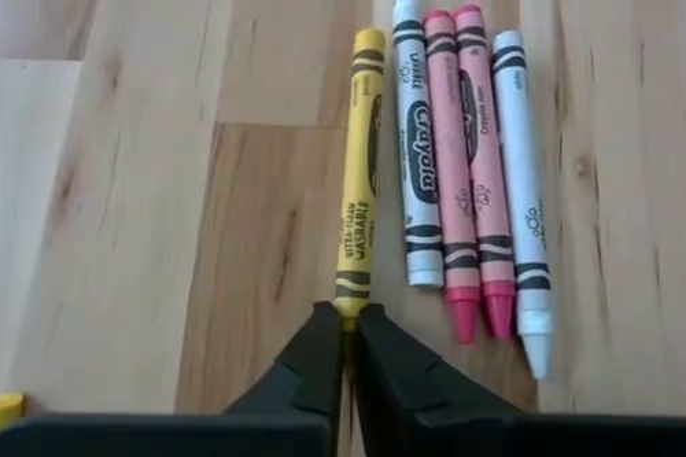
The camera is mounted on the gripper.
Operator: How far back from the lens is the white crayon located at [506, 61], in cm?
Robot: Maybe 12 centimeters.
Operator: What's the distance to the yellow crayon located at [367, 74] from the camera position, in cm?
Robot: I'd estimate 12 centimeters.
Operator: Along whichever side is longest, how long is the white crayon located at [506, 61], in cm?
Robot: Around 9 centimeters, longest side.
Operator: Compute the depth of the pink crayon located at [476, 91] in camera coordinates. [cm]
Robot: 12 centimeters, roughly.
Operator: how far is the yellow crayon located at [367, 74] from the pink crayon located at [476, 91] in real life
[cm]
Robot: Somewhere around 3 centimeters.
